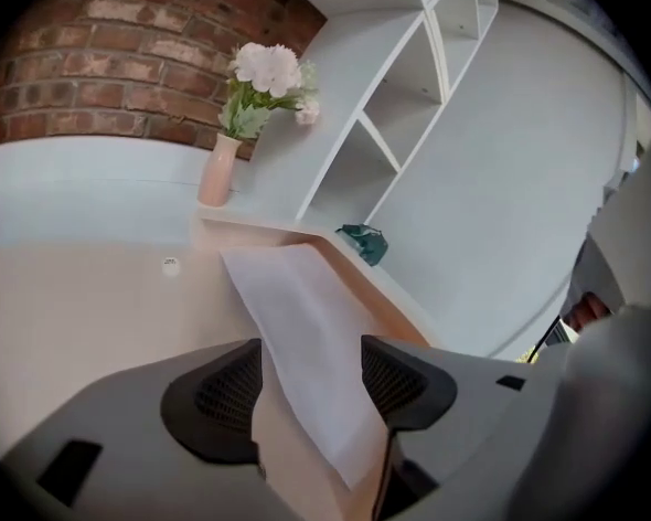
<question>the depth at pixel <188, 226>? Answer in cm. Answer in a sentence.</question>
<answer>From the lens, pixel <188, 226> is about 19.6 centimeters away.</answer>
<question>what's the real distance pixel <305, 173> to pixel <188, 226>
Answer in cm. Answer in a sentence.</question>
<answer>The distance separating pixel <305, 173> and pixel <188, 226> is roughly 19.5 centimeters.</answer>
<question>Checking: how far is pixel <174, 188> from my camera right now? Answer in cm. Answer in a sentence.</question>
<answer>The image puts pixel <174, 188> at a depth of 23.7 centimeters.</answer>
<question>Could you estimate how far pixel <295, 329> is from the camera? Answer in cm. Answer in a sentence.</question>
<answer>Pixel <295, 329> has a depth from the camera of 16.7 centimeters.</answer>
<question>Check: pixel <294, 290> nearer than 9.5 centimeters to camera?</question>
<answer>Nope.</answer>
<question>Estimate the camera's range to pixel <247, 172>. Answer in cm. Answer in a sentence.</question>
<answer>Seen from the camera, pixel <247, 172> lies at a depth of 34.2 centimeters.</answer>
